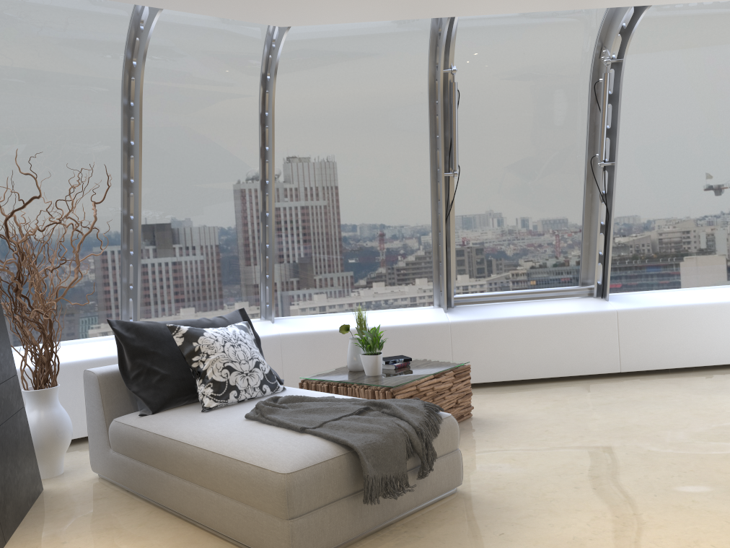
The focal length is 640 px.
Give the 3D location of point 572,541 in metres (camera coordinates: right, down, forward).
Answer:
(0.88, 1.14, 2.72)

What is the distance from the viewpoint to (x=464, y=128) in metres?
5.82

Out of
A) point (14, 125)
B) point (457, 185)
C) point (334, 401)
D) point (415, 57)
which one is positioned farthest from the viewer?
point (457, 185)

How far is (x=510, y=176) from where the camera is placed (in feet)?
19.6

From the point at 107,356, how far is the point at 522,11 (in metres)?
4.00

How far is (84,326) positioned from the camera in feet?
17.4

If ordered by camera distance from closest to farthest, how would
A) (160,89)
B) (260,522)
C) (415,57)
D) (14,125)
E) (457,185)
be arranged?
(260,522) < (14,125) < (160,89) < (415,57) < (457,185)

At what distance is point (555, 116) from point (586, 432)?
2939mm

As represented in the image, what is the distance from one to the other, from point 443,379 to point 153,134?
3028 mm

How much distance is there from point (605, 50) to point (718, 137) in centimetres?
147

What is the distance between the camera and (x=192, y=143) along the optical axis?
5.40 m

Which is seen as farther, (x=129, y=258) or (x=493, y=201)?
(x=493, y=201)

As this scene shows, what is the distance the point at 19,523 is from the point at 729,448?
398cm

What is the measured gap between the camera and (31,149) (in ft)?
15.6

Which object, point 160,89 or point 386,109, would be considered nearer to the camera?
point 160,89

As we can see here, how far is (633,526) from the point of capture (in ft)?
9.27

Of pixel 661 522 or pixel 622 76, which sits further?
pixel 622 76

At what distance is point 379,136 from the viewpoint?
5.80 meters

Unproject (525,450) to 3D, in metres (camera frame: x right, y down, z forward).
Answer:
(1.00, 1.10, 3.98)

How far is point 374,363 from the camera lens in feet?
14.9

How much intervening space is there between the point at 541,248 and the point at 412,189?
1.40m

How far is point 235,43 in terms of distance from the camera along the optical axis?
17.0 ft

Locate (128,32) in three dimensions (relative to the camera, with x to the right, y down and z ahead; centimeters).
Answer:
(-176, -179, 475)
